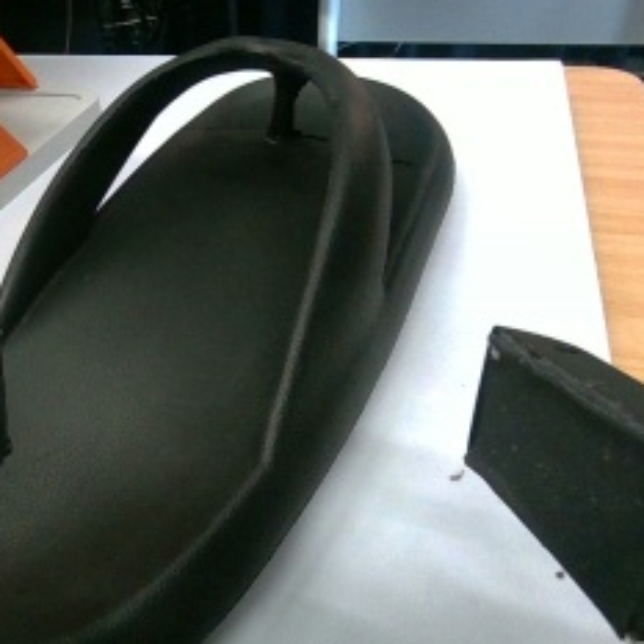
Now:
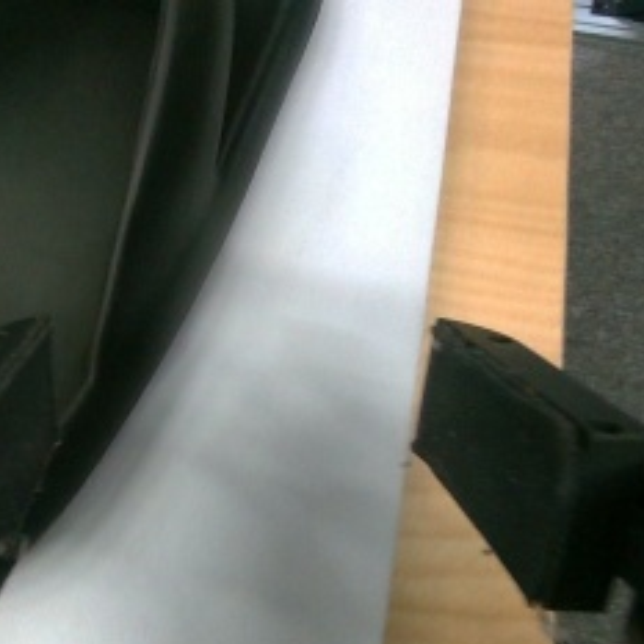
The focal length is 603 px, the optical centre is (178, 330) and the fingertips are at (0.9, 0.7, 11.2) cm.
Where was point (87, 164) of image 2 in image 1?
[246, 291]
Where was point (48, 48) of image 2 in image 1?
[209, 207]
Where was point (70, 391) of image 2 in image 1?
[241, 471]
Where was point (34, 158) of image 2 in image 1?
[196, 284]
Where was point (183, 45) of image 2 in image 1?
[357, 168]
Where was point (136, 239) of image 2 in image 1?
[315, 325]
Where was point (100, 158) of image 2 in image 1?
[259, 288]
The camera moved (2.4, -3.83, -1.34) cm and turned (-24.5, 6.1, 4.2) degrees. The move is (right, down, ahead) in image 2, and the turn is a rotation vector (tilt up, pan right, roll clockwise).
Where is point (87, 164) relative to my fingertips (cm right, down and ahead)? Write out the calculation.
Same point in image 1: (246, 291)
Lens distortion: small
With the camera's turn undone = (246, 291) rotated by (24.5, -6.1, -4.2) degrees = (171, 5)
Disparity in y = 5 - 164 = -159 px
Pixels from centre = 5 - 330 = -325 px
Depth = (focal length * move down - pixels from centre * move ahead) / disparity = (603 * (-3.83) - (-325) * (-1.34)) / (-159) = (-2309.49 - 435.5) / (-159) = -2744.99 / (-159) = 17.3 cm
Right of the camera = (x - centre x) * depth / focal length = (87 - 178) * 17.3 / 603 = -2.6 cm
Down from the camera = (y - centre y) * depth / focal length = (164 - 330) * 17.3 / 603 = -4.8 cm
Offset = (right, down, depth) - fingertips = (-2.6, -4.8, 17.3) - (0.9, 0.7, 11.2) = (-3.5, -5.5, 6.1) cm
Would closing now pinch that exact spot? no
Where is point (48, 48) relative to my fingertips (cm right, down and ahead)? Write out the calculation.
Same point in image 1: (209, 207)
Lens distortion: small
With the camera's turn undone = (209, 207) rotated by (24.5, -6.1, -4.2) degrees = (121, -109)
Disparity in y = -109 - 48 = -157 px
Pixels from centre = -109 - 330 = -439 px
Depth = (focal length * move down - pixels from centre * move ahead) / disparity = (603 * (-3.83) - (-439) * (-1.34)) / (-157) = (-2309.49 - 588.26) / (-157) = -2897.75 / (-157) = 18.5 cm
Right of the camera = (x - centre x) * depth / focal length = (48 - 178) * 18.5 / 603 = -4.0 cm
Down from the camera = (y - centre y) * depth / focal length = (48 - 330) * 18.5 / 603 = -8.7 cm
Offset = (right, down, depth) - fingertips = (-4.0, -8.7, 18.5) - (0.9, 0.7, 11.2) = (-4.9, -9.4, 7.3) cm
Would closing now pinch that exact spot? no
